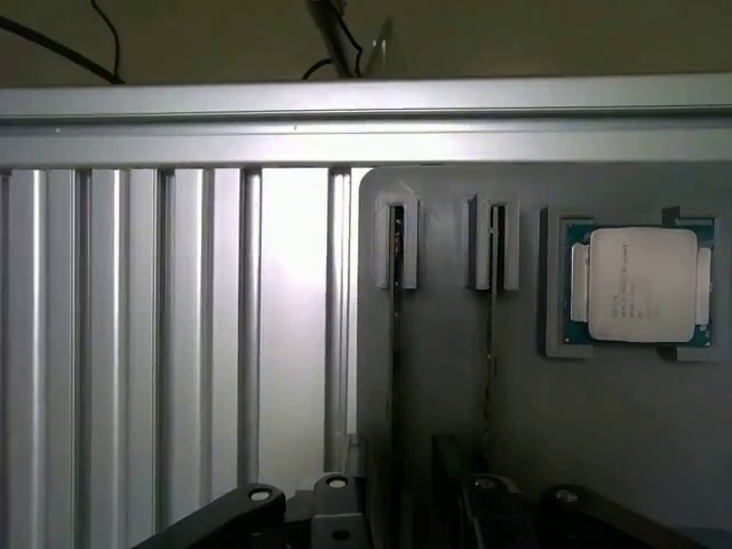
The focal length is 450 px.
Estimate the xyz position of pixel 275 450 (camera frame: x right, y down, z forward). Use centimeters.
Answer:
(-4.0, 7.5, 19.8)

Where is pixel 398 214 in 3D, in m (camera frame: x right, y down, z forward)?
(0.012, -0.024, 0.165)

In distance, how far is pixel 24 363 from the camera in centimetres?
21.0

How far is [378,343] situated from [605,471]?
104mm

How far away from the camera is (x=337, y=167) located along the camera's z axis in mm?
198

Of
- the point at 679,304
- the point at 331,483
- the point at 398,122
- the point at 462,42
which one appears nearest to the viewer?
the point at 331,483

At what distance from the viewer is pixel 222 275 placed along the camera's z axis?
200 millimetres

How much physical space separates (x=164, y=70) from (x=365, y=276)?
112.9 centimetres

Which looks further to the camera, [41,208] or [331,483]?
[41,208]

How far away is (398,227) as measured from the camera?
165 millimetres

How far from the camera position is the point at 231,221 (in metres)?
0.200

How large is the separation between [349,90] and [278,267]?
8.2 centimetres

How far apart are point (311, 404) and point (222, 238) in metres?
0.083

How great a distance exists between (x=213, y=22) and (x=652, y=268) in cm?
118.5

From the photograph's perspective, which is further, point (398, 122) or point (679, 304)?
point (398, 122)

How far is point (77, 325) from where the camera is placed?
20.8cm

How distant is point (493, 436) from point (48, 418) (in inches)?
7.96

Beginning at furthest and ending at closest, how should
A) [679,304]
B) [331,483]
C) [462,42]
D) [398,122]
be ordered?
[462,42] > [398,122] > [679,304] > [331,483]

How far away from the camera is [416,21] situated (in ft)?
3.350

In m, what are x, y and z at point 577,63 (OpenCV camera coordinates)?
(0.470, -0.480, 0.989)

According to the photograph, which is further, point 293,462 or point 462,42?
point 462,42

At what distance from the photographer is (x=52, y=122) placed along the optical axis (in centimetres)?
21.0

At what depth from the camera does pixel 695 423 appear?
174 millimetres
